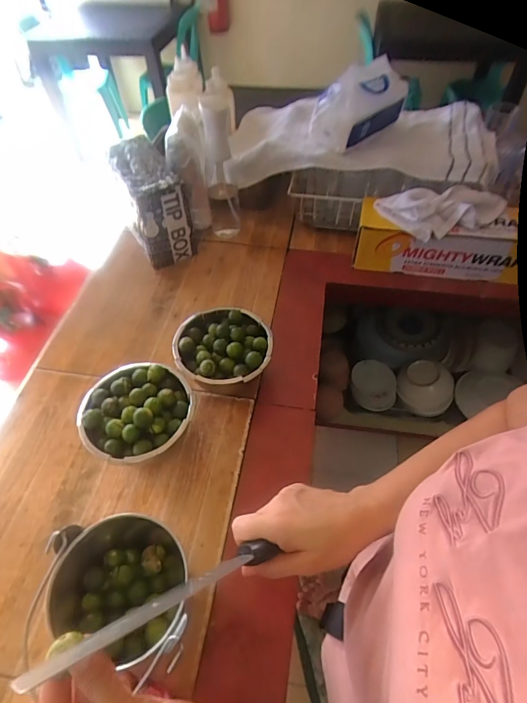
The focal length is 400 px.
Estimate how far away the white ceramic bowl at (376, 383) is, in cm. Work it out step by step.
Edges: (373, 359), (373, 412)
Real size: about 17.8 cm
Apparent size = 412 - 359 = 53 px
Distance = focal length * real size / apparent size = 400 * 17.8 / 53 = 134.3 cm
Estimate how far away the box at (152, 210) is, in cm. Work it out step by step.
Edges: (133, 137), (176, 263)
Real size: about 29.6 cm
Apparent size = sqrt((176 - 133)^2 + (263 - 137)^2) = 133 px
Distance = focal length * real size / apparent size = 400 * 29.6 / 133 = 89.0 cm
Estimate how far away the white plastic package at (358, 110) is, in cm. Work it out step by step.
Edges: (309, 136), (404, 80)
Real size: about 23.0 cm
Apparent size = sqrt((404 - 309)^2 + (136 - 80)^2) = 110 px
Distance = focal length * real size / apparent size = 400 * 23.0 / 110 = 83.6 cm
